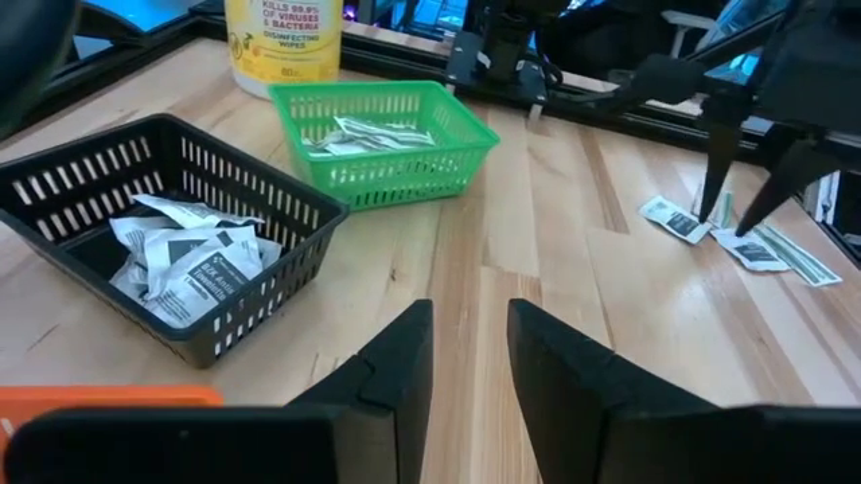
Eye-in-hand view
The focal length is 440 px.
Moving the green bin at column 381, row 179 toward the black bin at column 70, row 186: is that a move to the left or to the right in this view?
left
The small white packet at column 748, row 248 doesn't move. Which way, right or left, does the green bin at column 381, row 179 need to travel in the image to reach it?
right
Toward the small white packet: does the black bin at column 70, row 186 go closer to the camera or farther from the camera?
farther
